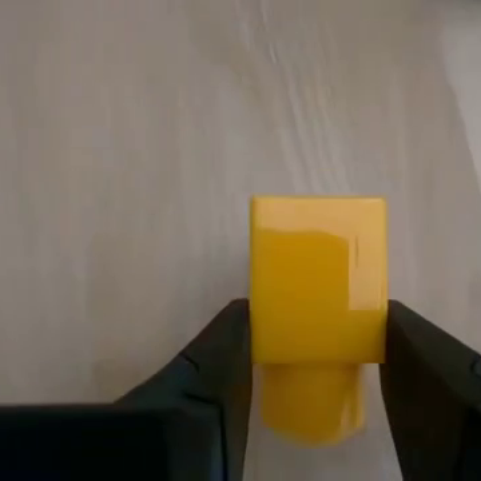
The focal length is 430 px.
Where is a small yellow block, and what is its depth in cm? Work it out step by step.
Pixel: (317, 234)
Edges: (318, 197), (318, 362)
Apparent size = 362 − 197 = 165 px
Physical size ≈ 3.7 cm
Distance = focal length × physical size / apparent size = 430 × 3.7 / 165 = 9.6 cm
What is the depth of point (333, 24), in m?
0.169
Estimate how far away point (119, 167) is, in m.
0.151
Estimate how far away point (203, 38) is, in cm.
16.5
